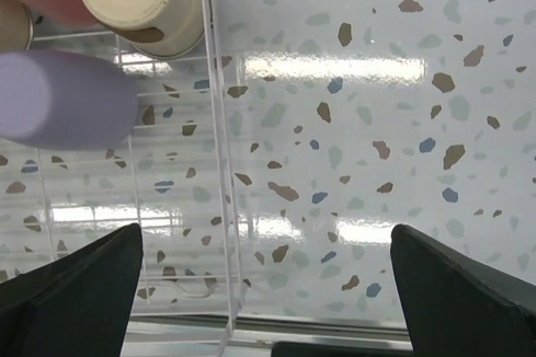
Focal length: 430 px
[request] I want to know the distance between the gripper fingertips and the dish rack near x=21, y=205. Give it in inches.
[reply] 14.6 inches.
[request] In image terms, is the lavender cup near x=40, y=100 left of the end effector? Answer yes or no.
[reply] Yes.
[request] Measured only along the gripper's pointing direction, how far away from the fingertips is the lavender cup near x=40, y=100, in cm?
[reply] 12.0 centimeters.
